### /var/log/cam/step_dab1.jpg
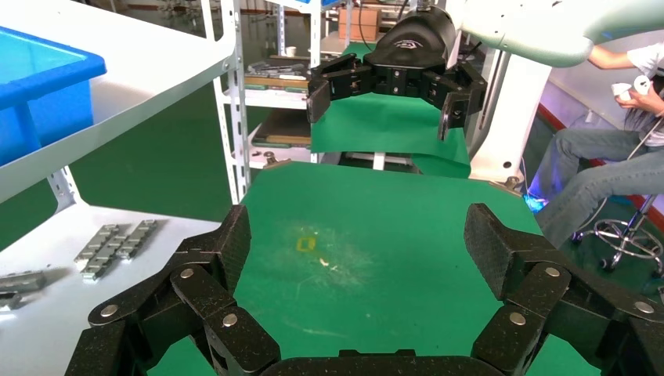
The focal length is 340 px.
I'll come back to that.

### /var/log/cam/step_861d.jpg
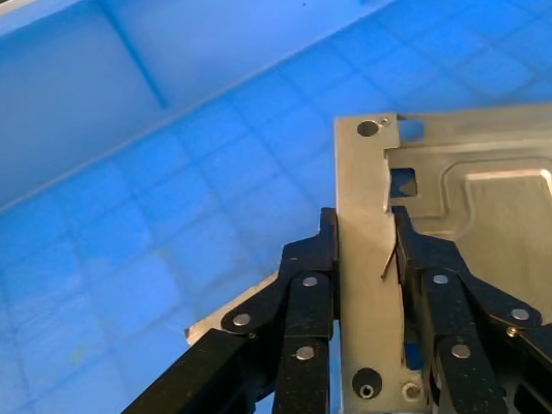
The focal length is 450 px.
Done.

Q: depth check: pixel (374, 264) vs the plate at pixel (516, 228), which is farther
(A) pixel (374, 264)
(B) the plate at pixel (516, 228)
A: B
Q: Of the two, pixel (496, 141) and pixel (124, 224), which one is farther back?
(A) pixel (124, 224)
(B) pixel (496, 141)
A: A
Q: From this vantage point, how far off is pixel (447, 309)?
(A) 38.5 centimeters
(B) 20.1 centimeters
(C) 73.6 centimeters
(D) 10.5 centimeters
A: D
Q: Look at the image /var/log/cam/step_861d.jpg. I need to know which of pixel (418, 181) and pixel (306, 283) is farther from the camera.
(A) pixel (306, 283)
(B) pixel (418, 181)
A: B
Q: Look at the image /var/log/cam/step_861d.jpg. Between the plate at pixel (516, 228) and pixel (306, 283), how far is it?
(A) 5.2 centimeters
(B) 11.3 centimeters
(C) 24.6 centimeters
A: B
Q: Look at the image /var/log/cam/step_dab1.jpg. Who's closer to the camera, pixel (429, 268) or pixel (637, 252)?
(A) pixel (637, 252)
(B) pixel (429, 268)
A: B
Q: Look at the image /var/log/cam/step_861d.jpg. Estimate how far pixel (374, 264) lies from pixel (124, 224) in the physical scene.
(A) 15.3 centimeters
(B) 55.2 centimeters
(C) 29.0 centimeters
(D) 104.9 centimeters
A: A
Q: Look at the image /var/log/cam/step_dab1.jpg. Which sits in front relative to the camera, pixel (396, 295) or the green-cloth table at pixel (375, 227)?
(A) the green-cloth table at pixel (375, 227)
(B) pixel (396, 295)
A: B
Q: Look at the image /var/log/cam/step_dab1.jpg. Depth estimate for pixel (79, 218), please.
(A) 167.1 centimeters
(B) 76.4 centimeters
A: B
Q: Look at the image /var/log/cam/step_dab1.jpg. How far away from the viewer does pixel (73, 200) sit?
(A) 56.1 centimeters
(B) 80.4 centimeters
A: B
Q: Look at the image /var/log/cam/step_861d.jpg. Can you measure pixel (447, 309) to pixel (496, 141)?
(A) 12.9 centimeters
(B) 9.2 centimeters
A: A
